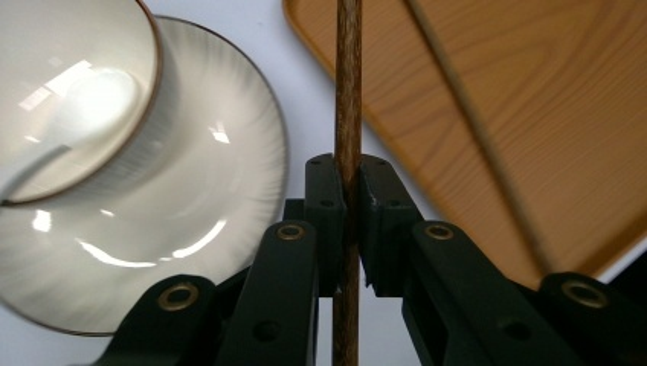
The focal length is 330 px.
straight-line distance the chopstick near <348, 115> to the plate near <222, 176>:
0.129 metres
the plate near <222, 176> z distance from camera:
0.202 metres
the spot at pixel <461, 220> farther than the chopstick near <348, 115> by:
0.104 metres
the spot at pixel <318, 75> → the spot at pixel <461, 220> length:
0.130 metres
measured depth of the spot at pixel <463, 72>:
0.218 metres
